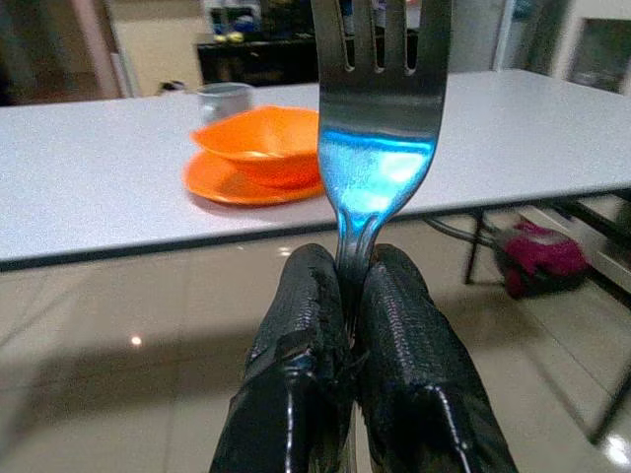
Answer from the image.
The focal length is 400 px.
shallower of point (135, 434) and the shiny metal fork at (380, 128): The shiny metal fork at (380, 128)
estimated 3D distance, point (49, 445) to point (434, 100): 42.4 inches
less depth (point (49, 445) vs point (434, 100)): Point (434, 100)
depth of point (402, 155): 4.1 inches
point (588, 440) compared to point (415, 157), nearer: Point (415, 157)
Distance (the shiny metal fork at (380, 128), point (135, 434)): 38.6 inches
